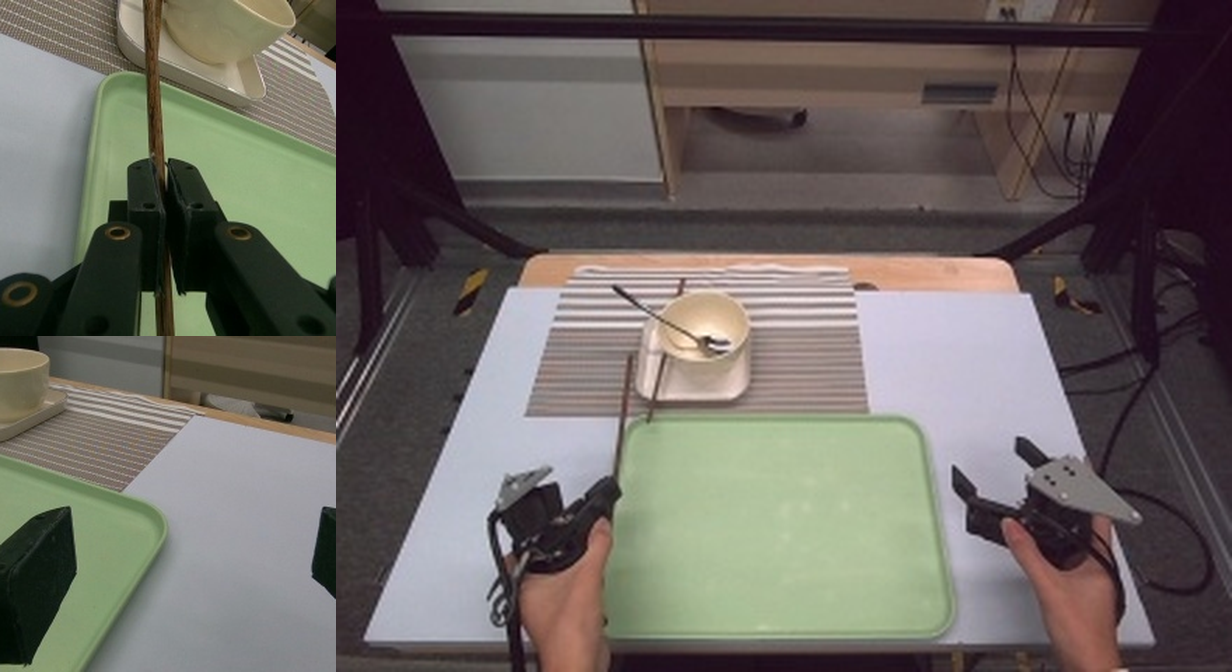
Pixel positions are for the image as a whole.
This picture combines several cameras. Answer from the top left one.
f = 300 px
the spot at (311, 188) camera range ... 27 cm
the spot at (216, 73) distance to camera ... 29 cm
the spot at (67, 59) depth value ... 20 cm
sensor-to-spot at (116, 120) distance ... 19 cm
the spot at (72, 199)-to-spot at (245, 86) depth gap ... 16 cm
